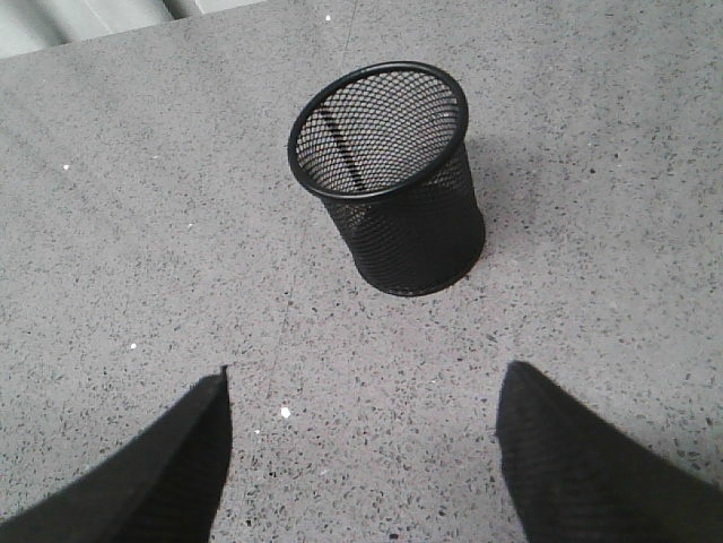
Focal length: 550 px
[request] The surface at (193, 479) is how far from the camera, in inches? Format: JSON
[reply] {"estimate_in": 3.5}
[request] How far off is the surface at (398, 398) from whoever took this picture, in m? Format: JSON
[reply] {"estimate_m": 0.284}
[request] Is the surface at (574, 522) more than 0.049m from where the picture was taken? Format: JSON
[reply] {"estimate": true}
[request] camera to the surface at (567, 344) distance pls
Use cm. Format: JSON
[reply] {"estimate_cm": 27.4}
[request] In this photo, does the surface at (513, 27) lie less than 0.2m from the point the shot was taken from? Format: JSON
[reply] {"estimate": false}
